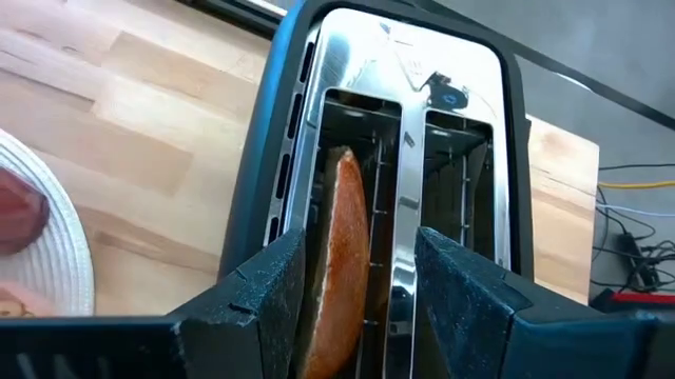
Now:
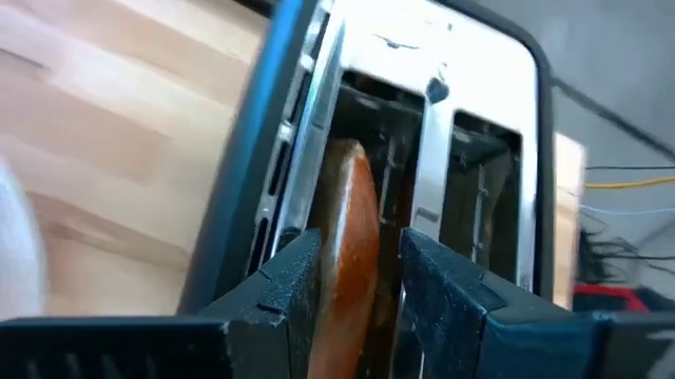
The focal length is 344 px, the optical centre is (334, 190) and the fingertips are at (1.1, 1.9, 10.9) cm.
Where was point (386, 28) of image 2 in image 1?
[365, 50]
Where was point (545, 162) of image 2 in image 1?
[516, 148]
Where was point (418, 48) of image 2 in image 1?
[393, 63]
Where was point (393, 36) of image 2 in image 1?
[371, 55]
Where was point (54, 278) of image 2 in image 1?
[103, 280]
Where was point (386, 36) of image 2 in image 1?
[365, 56]
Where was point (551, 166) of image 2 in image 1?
[521, 151]
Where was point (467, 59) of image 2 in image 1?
[438, 66]
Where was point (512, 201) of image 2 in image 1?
[489, 186]
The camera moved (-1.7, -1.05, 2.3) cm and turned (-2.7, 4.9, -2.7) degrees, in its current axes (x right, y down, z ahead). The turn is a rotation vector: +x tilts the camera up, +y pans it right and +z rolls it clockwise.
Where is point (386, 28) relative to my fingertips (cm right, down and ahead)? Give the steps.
In image 1: (365, 50)
Lens distortion: small
With the camera's turn undone = (365, 50) rotated by (2.7, -4.9, 2.7) degrees = (343, 32)
Disparity in x = 343 - 386 = -43 px
Pixels from centre = 343 - 334 = 9 px
Depth = (focal length * move right - pixels from centre * move ahead) / disparity = (344 * (-1.7) - 9 * 2.3) / (-43) = (-584.8 - 20.7) / (-43) = -605.5 / (-43) = 14.1 cm
Right of the camera = (x - centre x) * depth / focal length = (386 - 334) * 14.1 / 344 = 2.1 cm
Down from the camera = (y - centre y) * depth / focal length = (28 - 190) * 14.1 / 344 = -6.6 cm
From the fingertips = (right, down, depth) - fingertips = (2.1, -6.6, 14.1) - (1.1, 1.9, 10.9) = (1.0, -8.5, 3.2) cm
Between the fingers? no
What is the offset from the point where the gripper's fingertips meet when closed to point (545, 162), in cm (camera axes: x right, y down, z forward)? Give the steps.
In image 1: (516, 148)
Lens distortion: small
With the camera's turn undone = (516, 148) rotated by (2.7, -4.9, 2.7) degrees = (483, 141)
Disparity in x = 483 - 545 = -62 px
Pixels from centre = 483 - 334 = 149 px
Depth = (focal length * move right - pixels from centre * move ahead) / disparity = (344 * (-1.7) - 149 * 2.3) / (-62) = (-584.8 - 342.7) / (-62) = -927.5 / (-62) = 15.0 cm
Right of the camera = (x - centre x) * depth / focal length = (545 - 334) * 15.0 / 344 = 9.2 cm
Down from the camera = (y - centre y) * depth / focal length = (162 - 190) * 15.0 / 344 = -1.2 cm
From the fingertips = (right, down, depth) - fingertips = (9.2, -1.2, 15.0) - (1.1, 1.9, 10.9) = (8.1, -3.1, 4.1) cm
Between the fingers? no
